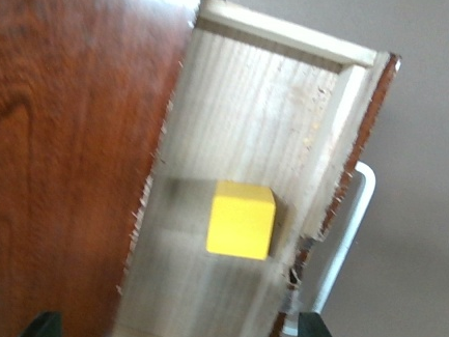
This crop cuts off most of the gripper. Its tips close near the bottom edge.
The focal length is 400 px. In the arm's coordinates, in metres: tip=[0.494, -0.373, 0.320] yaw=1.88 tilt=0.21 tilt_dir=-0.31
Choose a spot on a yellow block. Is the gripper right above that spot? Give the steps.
Yellow block: at (243, 206)
Spot straight below the gripper: (217, 203)
Gap right in the picture ≈ 0.020 m
Gap up in the picture ≈ -0.002 m
Picture right, in the arm's axes = (cos(yaw), sin(yaw)) = (cos(1.88), sin(1.88)) = (-0.304, 0.953)
Picture up, in the arm's axes = (-sin(yaw), cos(yaw)) = (-0.953, -0.304)
Move = gap right · picture right + gap up · picture up = 0.020 · (-0.304, 0.953) + (-0.002) · (-0.953, -0.304) = (-0.004, 0.020) m
Goal = tip + move = (0.494, -0.373) + (-0.004, 0.020) = (0.490, -0.353) m
Length of the move = √((-0.004)² + 0.020²) = 0.02040 m
Lined up (within 0.02 m)? 0.02040 ≥ 0.02, so no
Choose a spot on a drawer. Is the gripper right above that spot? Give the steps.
Drawer: at (278, 97)
Spot straight below the gripper: (217, 203)
Gap right in the picture ≈ 0.048 m
Gap up in the picture ≈ 0.077 m
Picture right, in the arm's axes = (cos(yaw), sin(yaw)) = (cos(1.88), sin(1.88)) = (-0.304, 0.953)
Picture up, in the arm's axes = (-sin(yaw), cos(yaw)) = (-0.953, -0.304)
Move = gap right · picture right + gap up · picture up = 0.048 · (-0.304, 0.953) + 0.077 · (-0.953, -0.304) = (-0.088, 0.022) m
Goal = tip + move = (0.494, -0.373) + (-0.088, 0.022) = (0.406, -0.351) m
Length of the move = √((-0.088)² + 0.022²) = 0.091 m
Lined up (within 0.02 m)? 0.091 ≥ 0.02, so no
